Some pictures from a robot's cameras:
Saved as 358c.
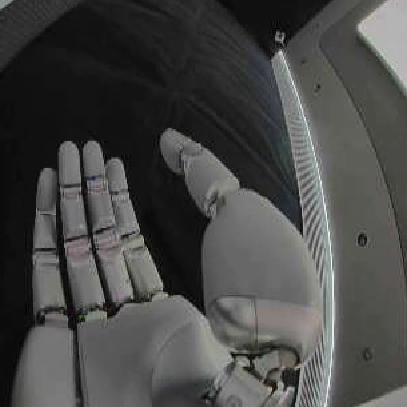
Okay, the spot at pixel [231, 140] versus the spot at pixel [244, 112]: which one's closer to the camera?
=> the spot at pixel [231, 140]
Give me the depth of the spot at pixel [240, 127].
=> about 1.34 meters
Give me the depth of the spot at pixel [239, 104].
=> about 1.42 meters
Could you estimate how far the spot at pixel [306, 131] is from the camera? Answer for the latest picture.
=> about 1.97 meters
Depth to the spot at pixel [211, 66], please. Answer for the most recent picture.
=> about 1.26 meters
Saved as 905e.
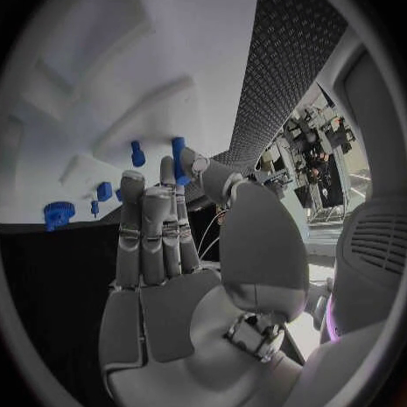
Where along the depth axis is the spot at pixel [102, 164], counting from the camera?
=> about 0.10 meters
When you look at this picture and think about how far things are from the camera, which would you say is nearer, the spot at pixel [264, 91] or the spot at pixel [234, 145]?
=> the spot at pixel [264, 91]
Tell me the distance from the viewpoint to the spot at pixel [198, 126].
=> about 0.13 meters
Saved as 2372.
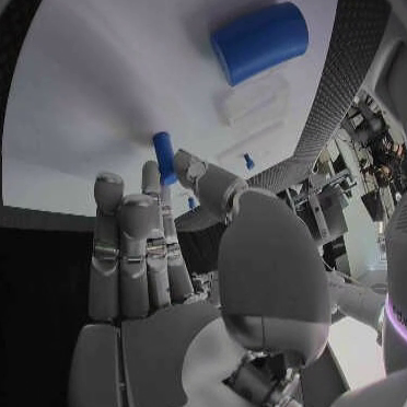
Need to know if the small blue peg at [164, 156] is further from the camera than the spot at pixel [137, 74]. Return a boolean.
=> true
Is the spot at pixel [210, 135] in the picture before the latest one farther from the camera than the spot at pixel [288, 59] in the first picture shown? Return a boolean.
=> false
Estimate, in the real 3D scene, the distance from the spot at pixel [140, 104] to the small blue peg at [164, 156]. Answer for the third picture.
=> about 0.04 meters
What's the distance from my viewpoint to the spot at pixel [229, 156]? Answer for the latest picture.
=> about 0.22 meters
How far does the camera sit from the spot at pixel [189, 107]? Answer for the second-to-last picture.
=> about 0.10 meters
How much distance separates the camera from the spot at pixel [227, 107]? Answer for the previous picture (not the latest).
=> about 0.12 meters
